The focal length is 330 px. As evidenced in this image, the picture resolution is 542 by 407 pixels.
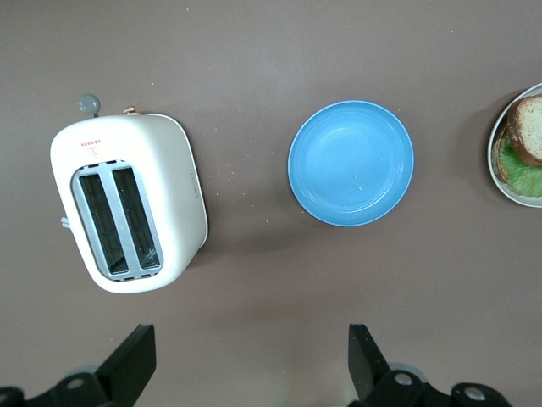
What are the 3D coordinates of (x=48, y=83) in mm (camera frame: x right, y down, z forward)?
(-353, -193, 510)

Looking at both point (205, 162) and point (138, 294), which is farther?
point (138, 294)

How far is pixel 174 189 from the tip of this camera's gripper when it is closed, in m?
0.286

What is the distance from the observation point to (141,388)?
0.436 ft

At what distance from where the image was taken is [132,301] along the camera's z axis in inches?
23.83

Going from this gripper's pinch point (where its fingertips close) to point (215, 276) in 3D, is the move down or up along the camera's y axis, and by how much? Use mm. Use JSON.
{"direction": "down", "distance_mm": 63}

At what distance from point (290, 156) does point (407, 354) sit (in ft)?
1.465

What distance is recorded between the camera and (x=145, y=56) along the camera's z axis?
499mm

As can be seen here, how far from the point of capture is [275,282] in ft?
1.949

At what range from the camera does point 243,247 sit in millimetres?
577

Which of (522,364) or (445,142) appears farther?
(522,364)

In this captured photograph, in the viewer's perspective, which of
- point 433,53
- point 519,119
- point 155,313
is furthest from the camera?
point 155,313

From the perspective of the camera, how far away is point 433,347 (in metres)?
0.626

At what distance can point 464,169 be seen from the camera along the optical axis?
1.773 ft

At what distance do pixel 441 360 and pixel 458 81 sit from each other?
512mm

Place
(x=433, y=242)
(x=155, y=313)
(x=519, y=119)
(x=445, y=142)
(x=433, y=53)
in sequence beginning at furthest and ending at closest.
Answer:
(x=155, y=313), (x=433, y=242), (x=445, y=142), (x=433, y=53), (x=519, y=119)

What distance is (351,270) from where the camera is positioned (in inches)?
23.11

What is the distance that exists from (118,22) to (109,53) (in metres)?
0.047

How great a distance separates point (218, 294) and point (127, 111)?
0.343m

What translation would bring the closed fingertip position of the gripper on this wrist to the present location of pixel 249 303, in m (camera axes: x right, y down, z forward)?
(-0.035, 0.116, 0.441)

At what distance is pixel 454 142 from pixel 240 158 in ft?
1.147

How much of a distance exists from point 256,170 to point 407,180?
0.245 m

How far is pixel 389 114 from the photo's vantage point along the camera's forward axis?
501 millimetres

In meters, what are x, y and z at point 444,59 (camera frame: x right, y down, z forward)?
(0.261, -0.226, 0.499)

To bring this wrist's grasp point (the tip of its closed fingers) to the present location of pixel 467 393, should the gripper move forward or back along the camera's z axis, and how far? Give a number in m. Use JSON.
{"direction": "back", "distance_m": 0.069}

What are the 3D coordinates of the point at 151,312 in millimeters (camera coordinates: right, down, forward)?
(-229, 197, 611)

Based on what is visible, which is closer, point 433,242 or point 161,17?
point 161,17
